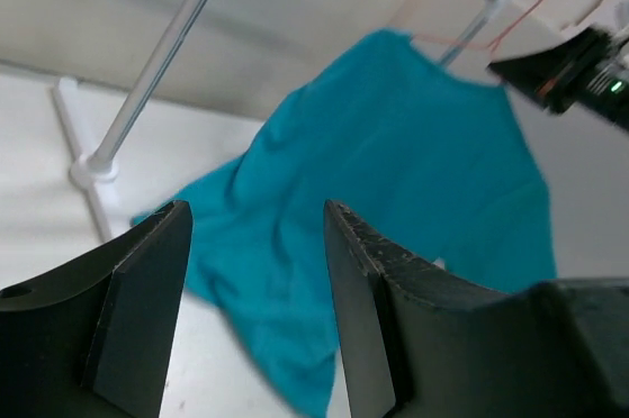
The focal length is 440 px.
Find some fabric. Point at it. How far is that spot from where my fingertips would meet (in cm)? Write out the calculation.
Where the fingertips would meet: at (254, 207), depth ≈ 14.9 cm
Fabric: at (420, 147), depth ≈ 61.5 cm
Forward = object depth - fingertip depth = 61.5 - 14.9 = 46.6 cm
Right of the fingertips ≈ 21.3 cm
Down from the fingertips ≈ -3.2 cm
Straight-line distance = √(forward² + right² + down²) = √(46.6² + 21.3² + (-3.2)²) = 51.3 cm
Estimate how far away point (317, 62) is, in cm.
102.2
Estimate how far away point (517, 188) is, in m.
0.537
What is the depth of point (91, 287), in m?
0.075
